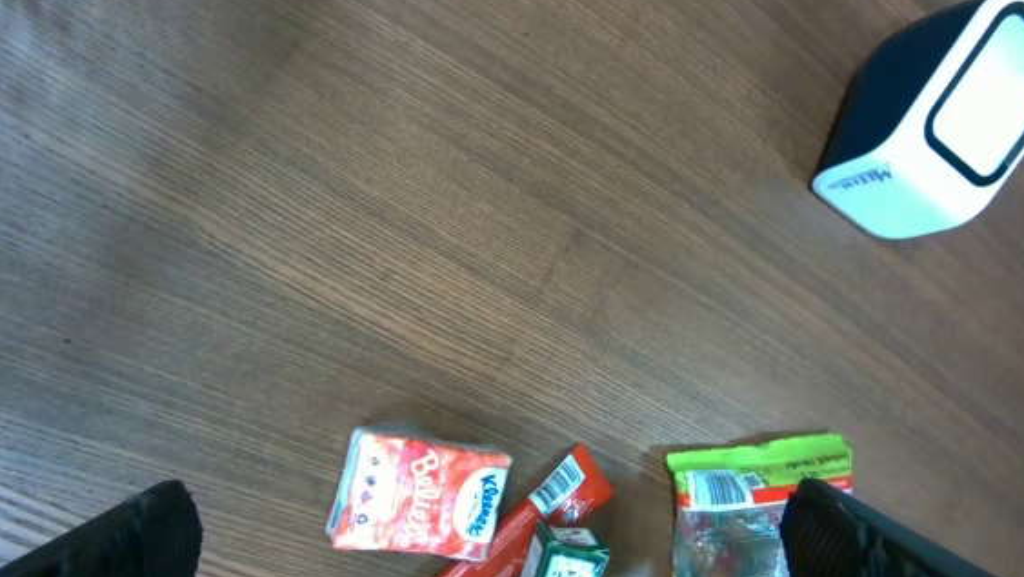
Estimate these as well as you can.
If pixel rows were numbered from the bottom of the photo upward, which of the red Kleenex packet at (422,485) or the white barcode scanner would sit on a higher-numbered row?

the white barcode scanner

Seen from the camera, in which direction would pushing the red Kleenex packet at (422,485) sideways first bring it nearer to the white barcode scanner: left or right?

right

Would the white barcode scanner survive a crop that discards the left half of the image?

yes

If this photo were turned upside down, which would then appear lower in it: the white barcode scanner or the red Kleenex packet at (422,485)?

the white barcode scanner

